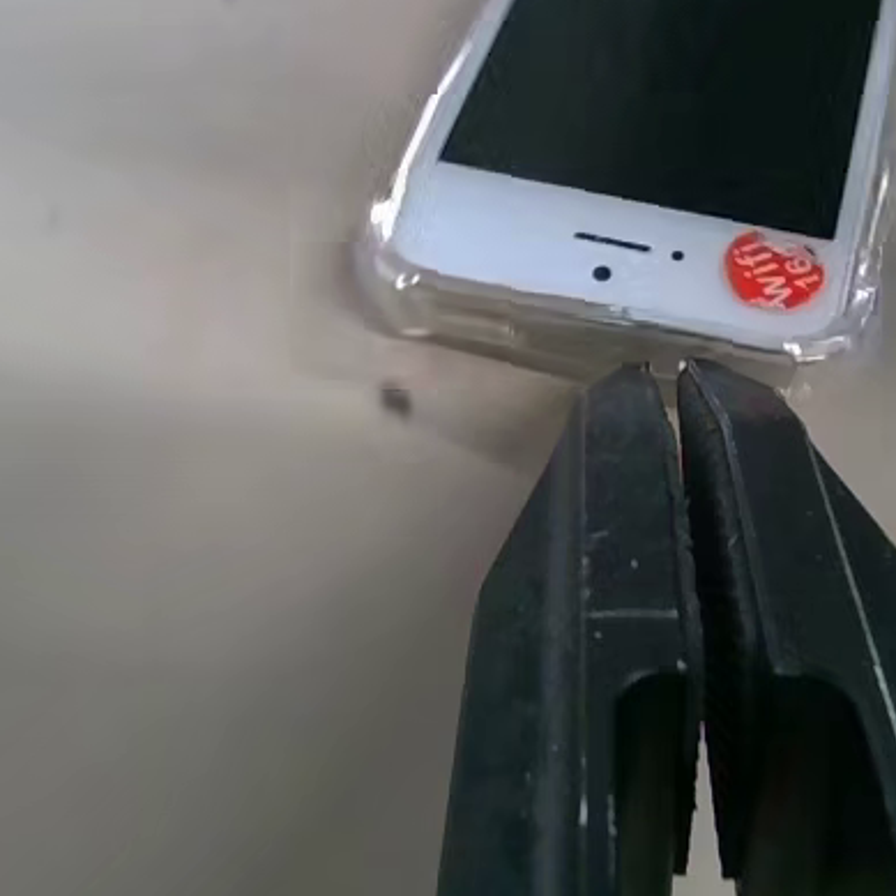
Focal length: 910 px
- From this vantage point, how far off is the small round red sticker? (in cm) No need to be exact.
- 11 cm
